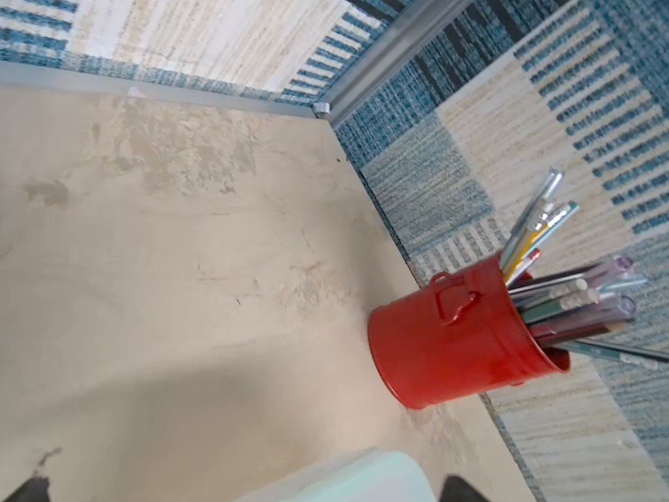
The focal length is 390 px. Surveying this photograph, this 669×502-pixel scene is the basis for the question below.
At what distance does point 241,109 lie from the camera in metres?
0.39

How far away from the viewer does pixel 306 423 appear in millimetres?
255

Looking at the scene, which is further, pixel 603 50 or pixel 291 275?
pixel 603 50

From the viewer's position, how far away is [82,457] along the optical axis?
14.7 centimetres

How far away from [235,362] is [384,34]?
38.5 cm

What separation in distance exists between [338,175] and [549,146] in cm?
21.1

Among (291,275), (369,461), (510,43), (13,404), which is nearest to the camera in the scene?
(13,404)

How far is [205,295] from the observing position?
23.8 cm

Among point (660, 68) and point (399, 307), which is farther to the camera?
point (660, 68)

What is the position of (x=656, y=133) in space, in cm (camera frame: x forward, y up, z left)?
(42.6, 9.5, -27.4)

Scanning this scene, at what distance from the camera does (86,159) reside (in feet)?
0.70

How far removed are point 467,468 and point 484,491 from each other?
0.03 metres

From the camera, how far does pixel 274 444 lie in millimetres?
227

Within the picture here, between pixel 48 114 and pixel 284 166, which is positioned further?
pixel 284 166

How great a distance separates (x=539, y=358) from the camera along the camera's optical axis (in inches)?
11.59

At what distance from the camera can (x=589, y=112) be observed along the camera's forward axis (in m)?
0.45

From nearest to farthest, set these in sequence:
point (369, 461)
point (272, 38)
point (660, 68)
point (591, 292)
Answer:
1. point (369, 461)
2. point (591, 292)
3. point (272, 38)
4. point (660, 68)

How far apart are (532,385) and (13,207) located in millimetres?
528

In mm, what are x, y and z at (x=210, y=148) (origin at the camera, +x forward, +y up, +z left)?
(309, 78, 102)

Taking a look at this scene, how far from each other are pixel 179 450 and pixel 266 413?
2.45 inches

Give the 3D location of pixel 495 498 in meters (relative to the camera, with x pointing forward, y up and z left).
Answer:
(0.398, -0.216, -0.142)

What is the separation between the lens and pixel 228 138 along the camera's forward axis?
333 mm

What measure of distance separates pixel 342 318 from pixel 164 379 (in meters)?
0.17
